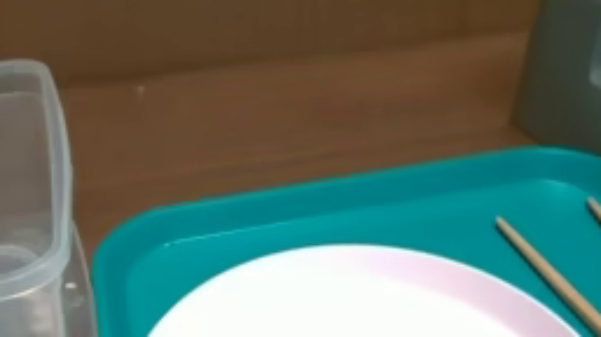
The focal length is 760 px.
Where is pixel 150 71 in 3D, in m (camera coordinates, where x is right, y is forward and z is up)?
(-0.124, 0.613, 0.079)

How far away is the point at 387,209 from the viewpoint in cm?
43.7

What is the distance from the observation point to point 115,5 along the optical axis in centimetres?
57.9

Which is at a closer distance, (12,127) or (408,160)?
(12,127)

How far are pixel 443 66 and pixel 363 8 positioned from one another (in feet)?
0.264

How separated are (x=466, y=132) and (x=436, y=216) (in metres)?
0.114

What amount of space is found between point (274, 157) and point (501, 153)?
138mm

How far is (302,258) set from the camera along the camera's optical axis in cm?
36.5

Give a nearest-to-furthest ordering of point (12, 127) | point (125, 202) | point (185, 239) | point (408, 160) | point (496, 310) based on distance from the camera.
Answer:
point (496, 310) < point (12, 127) < point (185, 239) < point (125, 202) < point (408, 160)

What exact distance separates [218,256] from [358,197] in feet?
0.295

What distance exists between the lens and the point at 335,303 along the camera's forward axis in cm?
35.7

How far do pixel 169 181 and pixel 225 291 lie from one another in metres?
0.143

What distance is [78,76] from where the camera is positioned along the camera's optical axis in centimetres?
59.9

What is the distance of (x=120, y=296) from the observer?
0.368m

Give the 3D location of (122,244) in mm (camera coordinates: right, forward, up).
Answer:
(-94, 391, -40)

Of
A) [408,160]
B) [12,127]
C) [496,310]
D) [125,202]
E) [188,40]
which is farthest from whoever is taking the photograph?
[188,40]

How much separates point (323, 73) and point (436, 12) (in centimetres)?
11.8

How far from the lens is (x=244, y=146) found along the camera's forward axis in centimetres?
51.0

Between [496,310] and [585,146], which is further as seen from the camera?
[585,146]

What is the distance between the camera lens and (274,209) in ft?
1.398

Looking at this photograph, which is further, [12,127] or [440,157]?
[440,157]

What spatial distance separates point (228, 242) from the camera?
16.15 inches

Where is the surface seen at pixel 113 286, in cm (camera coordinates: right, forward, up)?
(-9.4, 37.1, -5.9)
